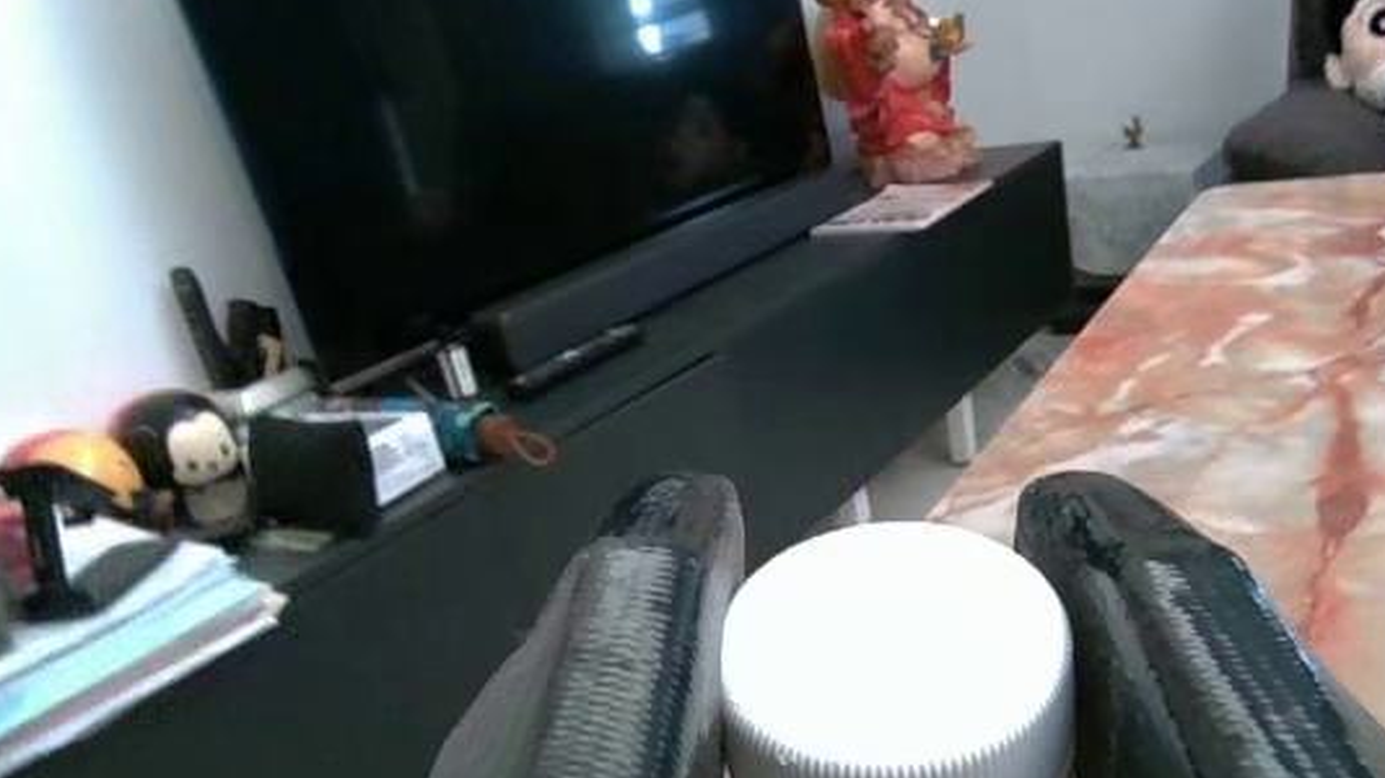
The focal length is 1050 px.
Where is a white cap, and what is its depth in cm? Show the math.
Location: (896, 654)
Opposite edges: (727, 714), (1072, 714)
Size in pixels = 1072 − 727 = 345 px
True size ≈ 2.5 cm
Depth = focal length × true size ÷ size in pixels = 1050 × 2.5 ÷ 345 = 7.6 cm
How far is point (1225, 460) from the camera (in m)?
0.413
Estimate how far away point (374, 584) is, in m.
0.893
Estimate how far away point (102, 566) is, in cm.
80.7
